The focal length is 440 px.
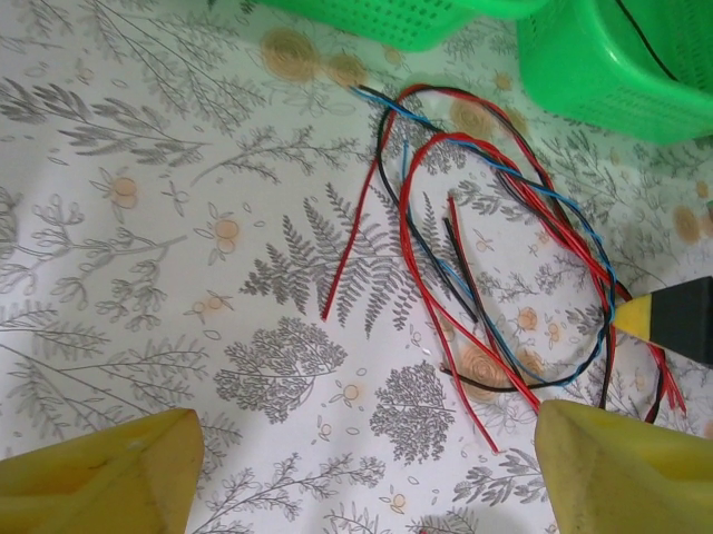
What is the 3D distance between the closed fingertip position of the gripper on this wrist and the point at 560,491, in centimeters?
4.0

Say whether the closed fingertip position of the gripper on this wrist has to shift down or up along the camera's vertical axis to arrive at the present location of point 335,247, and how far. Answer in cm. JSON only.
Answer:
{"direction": "up", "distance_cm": 4.7}

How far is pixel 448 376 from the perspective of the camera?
290 mm

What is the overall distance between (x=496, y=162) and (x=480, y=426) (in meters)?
0.196

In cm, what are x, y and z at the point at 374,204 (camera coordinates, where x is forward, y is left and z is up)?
(29.3, -1.0, 4.3)

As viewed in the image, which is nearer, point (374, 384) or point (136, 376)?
point (136, 376)

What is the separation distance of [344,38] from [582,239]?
0.786ft

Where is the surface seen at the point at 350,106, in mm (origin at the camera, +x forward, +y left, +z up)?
(300, 7, 112)

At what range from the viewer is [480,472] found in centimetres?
28.5

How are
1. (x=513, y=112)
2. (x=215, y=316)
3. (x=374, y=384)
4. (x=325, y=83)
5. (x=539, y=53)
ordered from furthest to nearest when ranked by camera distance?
(x=513, y=112), (x=539, y=53), (x=325, y=83), (x=374, y=384), (x=215, y=316)

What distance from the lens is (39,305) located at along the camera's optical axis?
210mm

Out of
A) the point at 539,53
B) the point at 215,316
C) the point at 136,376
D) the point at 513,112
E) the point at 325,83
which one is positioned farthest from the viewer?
the point at 513,112

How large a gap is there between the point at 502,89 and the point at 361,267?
0.207 metres

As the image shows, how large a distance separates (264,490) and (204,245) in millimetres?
138

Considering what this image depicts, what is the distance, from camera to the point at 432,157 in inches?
12.55

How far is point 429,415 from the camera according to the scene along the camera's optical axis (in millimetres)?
279

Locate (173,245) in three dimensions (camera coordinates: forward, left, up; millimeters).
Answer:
(239, 103, 12)

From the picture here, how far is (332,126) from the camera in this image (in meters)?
0.291

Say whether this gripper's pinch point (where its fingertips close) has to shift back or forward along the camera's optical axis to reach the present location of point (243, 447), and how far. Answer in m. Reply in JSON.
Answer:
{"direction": "forward", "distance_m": 0.139}

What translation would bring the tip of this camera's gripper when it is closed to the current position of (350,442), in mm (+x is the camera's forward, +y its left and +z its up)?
(162, 8, -69)

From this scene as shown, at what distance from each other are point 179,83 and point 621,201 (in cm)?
37.5

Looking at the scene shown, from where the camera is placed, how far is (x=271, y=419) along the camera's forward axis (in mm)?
241

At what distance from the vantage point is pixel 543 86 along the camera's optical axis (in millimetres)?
344

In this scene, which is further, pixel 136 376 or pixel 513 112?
pixel 513 112

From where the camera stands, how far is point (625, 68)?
273 mm

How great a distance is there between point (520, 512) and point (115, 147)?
34.1cm

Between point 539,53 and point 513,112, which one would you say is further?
point 513,112
